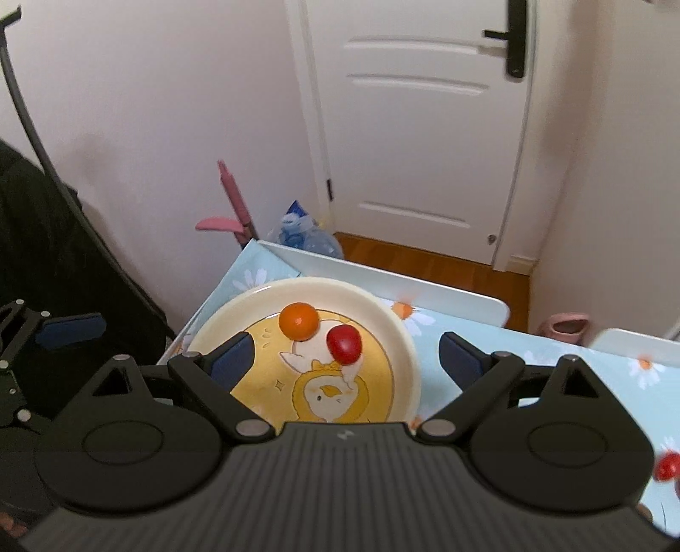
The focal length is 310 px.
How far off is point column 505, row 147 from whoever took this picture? 93.1 cm
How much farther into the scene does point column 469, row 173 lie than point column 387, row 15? 28.0 cm
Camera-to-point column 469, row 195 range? 112.5 cm
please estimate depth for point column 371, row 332 28.1 cm
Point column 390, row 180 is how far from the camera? 123.0 cm
